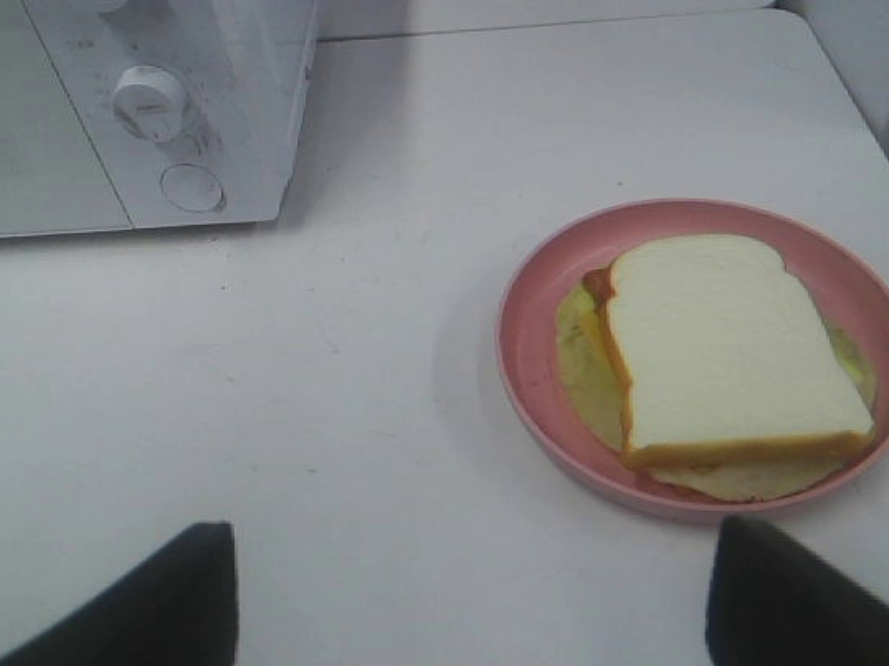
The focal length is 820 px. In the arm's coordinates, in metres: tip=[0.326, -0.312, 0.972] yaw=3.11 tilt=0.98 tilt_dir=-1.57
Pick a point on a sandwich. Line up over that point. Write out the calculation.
Sandwich: at (731, 354)
Going straight down, the gripper lands: below the picture
Gap right in the picture ≈ 0.116 m
Gap up in the picture ≈ 0.184 m
Picture right, in the arm's axes = (cos(yaw), sin(yaw)) = (cos(3.11), sin(3.11)) = (-1.000, 0.032)
Picture up, in the arm's axes = (-sin(yaw), cos(yaw)) = (-0.032, -1.000)
Move = gap right × picture right + gap up × picture up = 0.116 × (-1.000, 0.032) + 0.184 × (-0.032, -1.000) = (-0.122, -0.180) m
New position = tip + move = (0.326, -0.312) + (-0.122, -0.180) = (0.204, -0.492) m
Length of the move = √((-0.122)² + (-0.180)²) = 0.217 m
Lined up to begin with (within 0.02 m)? 0.217 ≥ 0.02, so no
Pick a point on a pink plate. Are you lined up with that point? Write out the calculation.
Pink plate: at (526, 354)
Going straight down, the gripper lands: below the picture
Gap right in the picture ≈ 0.022 m
Gap up in the picture ≈ 0.216 m
Picture right, in the arm's axes = (cos(yaw), sin(yaw)) = (cos(3.11), sin(3.11)) = (-1.000, 0.032)
Picture up, in the arm's axes = (-sin(yaw), cos(yaw)) = (-0.032, -1.000)
Move = gap right × picture right + gap up × picture up = 0.022 × (-1.000, 0.032) + 0.216 × (-0.032, -1.000) = (-0.029, -0.215) m
New position = tip + move = (0.326, -0.312) + (-0.029, -0.215) = (0.297, -0.527) m
Length of the move = √((-0.029)² + (-0.215)²) = 0.217 m
Lined up (within 0.02 m)? 0.217 ≥ 0.02, so no
